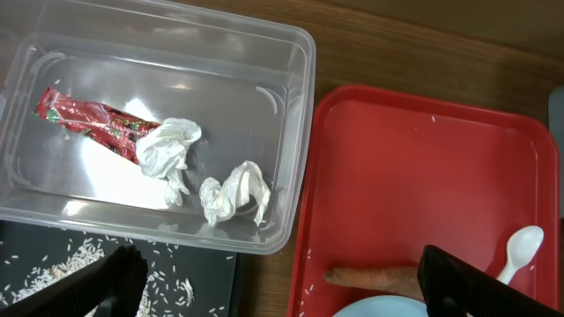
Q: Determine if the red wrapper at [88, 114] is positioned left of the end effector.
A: Yes
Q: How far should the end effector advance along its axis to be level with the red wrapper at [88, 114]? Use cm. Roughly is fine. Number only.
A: 21
